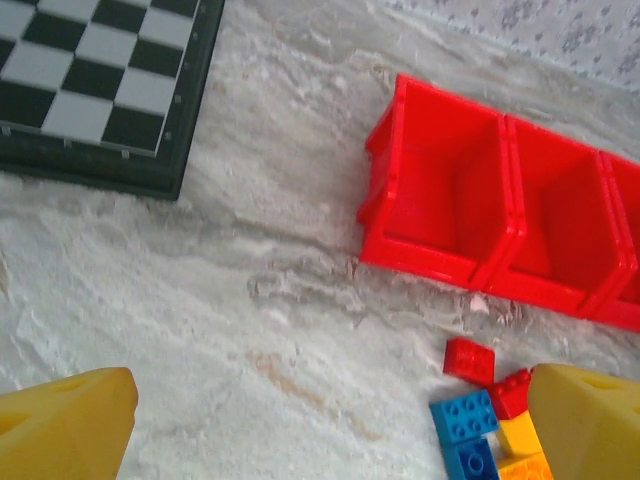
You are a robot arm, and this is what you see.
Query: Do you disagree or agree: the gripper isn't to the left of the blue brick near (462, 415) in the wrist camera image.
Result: disagree
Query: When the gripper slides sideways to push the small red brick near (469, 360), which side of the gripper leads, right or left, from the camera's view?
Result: right
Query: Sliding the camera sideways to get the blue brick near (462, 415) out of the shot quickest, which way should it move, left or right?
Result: left
